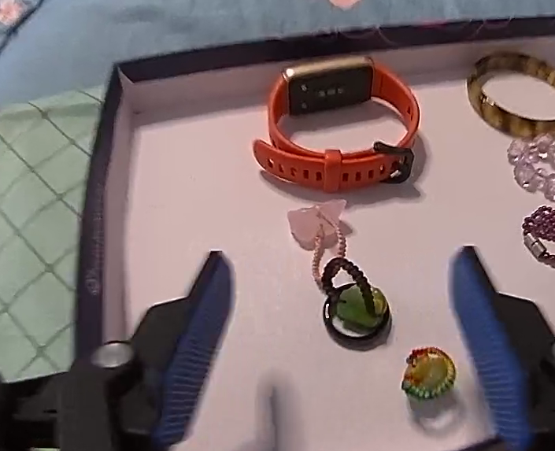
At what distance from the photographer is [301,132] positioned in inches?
8.50

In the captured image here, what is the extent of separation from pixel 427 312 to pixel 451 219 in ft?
0.140

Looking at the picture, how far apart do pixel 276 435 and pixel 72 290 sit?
3.66 inches

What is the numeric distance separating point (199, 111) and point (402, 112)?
0.096m

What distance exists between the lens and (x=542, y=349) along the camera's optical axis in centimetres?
7.5

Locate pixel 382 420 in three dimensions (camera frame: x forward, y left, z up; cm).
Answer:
(14.1, -3.0, -6.2)

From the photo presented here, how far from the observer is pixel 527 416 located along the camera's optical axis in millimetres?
65

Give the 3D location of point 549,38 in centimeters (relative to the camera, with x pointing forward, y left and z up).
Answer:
(22.8, -15.3, 10.2)

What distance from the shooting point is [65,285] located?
0.579 ft

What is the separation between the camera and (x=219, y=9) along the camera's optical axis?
39.6cm

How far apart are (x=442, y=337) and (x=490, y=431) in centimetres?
3.7

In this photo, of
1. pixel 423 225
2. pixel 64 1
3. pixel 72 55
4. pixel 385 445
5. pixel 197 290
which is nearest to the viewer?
pixel 197 290

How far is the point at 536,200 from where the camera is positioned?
0.604ft

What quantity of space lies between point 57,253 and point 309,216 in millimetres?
104

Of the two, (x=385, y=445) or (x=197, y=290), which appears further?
(x=385, y=445)

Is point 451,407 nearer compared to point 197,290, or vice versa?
point 197,290

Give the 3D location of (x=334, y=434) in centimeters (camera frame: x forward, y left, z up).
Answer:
(14.0, -1.6, -6.5)

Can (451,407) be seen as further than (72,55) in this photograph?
No

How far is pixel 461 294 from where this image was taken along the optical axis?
0.107m

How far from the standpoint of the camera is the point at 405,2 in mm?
408

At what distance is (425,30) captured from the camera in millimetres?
219

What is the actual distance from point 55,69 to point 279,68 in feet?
0.795

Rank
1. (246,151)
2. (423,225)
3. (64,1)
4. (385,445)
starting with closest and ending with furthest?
1. (385,445)
2. (423,225)
3. (246,151)
4. (64,1)
